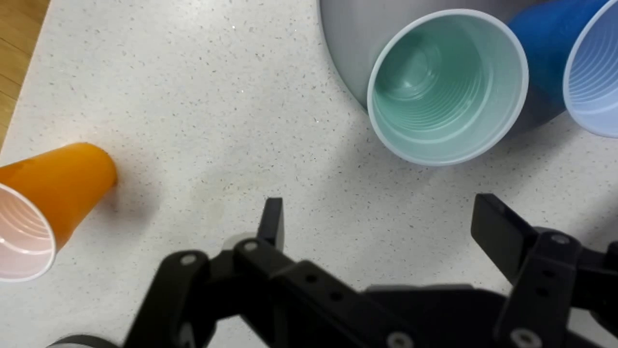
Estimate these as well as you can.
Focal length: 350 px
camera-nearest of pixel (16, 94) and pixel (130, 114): pixel (130, 114)
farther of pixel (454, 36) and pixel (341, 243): pixel (341, 243)
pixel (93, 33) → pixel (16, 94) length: 123 cm
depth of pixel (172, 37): 31 cm
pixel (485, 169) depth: 36 cm
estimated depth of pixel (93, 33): 31 cm
